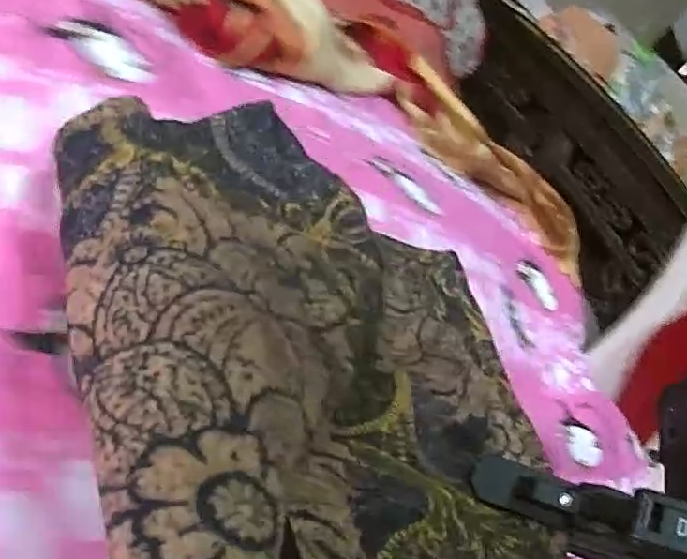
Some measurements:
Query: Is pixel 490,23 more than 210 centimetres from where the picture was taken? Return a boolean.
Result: false
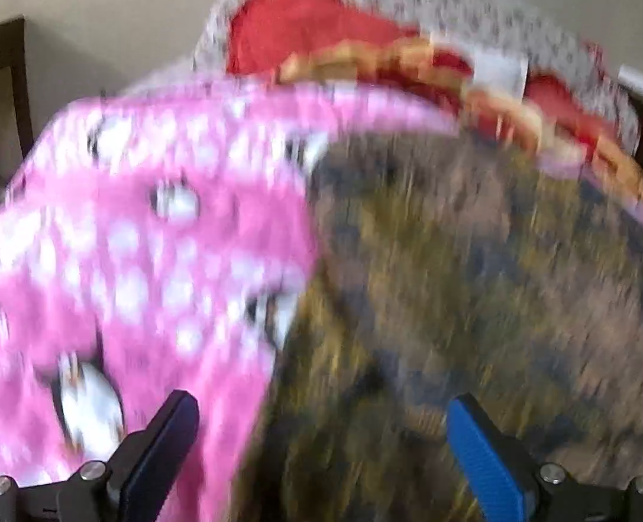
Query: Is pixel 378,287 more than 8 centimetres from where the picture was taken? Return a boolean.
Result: true
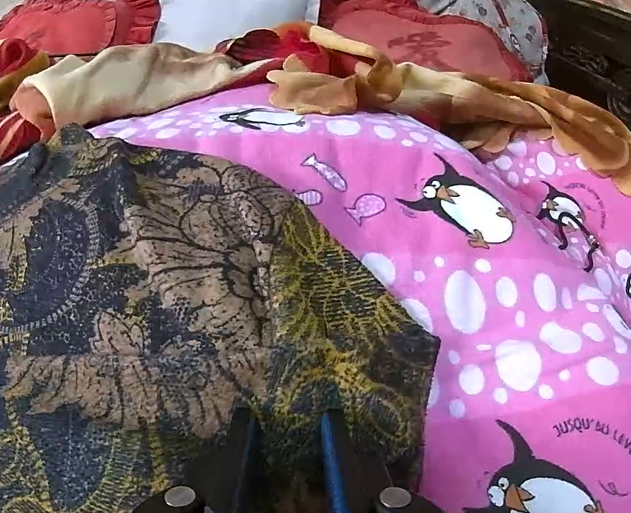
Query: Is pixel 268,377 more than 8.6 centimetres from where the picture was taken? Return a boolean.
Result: true
